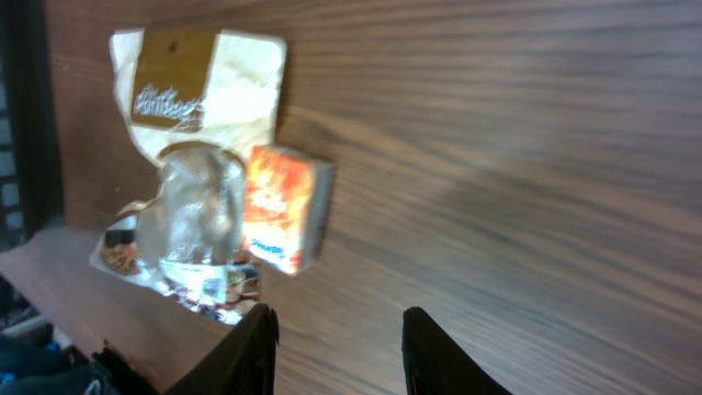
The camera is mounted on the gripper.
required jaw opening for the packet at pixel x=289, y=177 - 53 mm
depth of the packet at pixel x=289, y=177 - 215 mm
